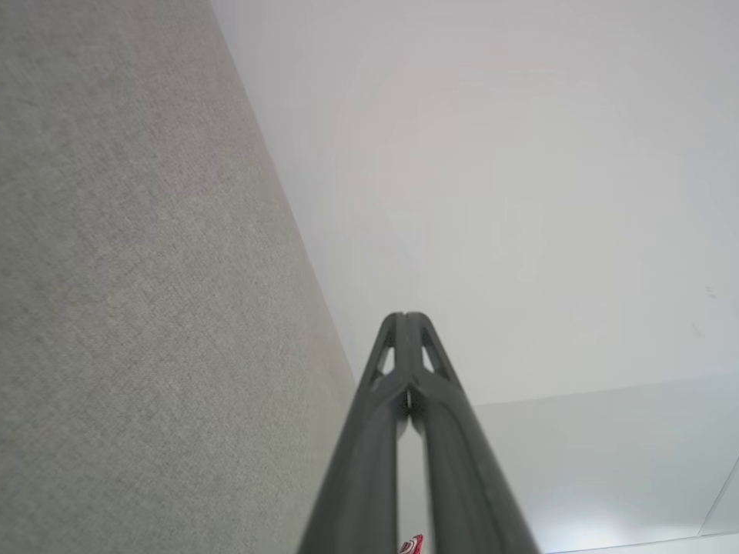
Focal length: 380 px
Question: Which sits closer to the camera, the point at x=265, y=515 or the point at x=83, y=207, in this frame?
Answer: point at x=83, y=207

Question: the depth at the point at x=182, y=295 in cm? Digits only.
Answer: 22.4

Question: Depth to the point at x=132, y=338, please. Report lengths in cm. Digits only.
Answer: 18.9

